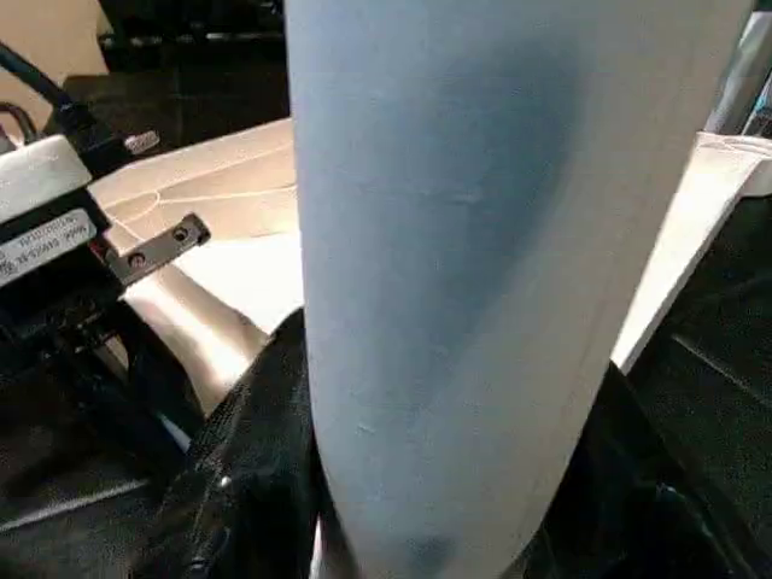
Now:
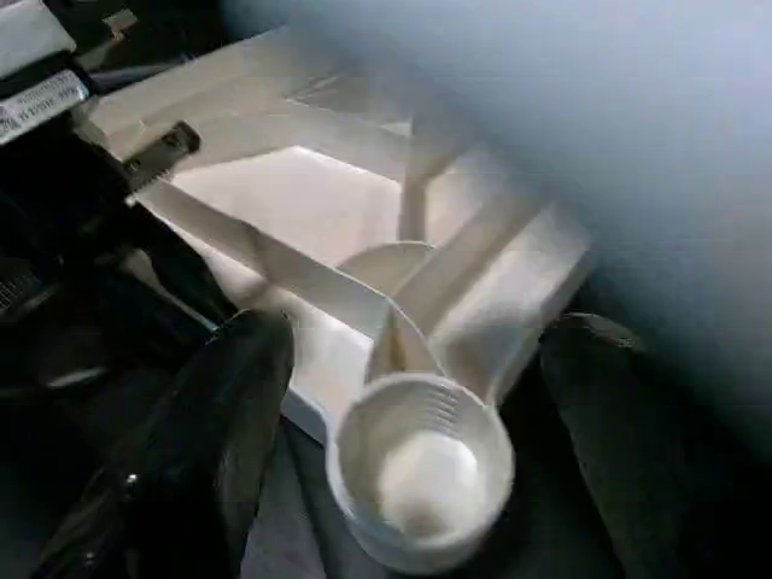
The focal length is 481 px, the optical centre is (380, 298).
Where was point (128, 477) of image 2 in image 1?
on the gripper
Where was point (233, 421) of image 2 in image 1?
on the gripper
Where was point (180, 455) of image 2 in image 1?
on the gripper
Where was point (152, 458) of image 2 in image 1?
on the gripper
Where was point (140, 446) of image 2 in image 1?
on the gripper
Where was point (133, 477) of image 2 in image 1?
on the gripper
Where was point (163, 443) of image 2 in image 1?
on the gripper
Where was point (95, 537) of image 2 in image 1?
on the gripper
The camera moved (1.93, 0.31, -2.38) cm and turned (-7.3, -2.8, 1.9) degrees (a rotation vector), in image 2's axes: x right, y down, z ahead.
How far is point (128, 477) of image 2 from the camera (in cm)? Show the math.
Match in image 1: it moves with the camera, so can't triangulate
Estimated depth ≈ 6.0 cm
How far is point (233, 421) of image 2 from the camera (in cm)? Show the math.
Match in image 1: it moves with the camera, so can't triangulate
Estimated depth ≈ 7.2 cm
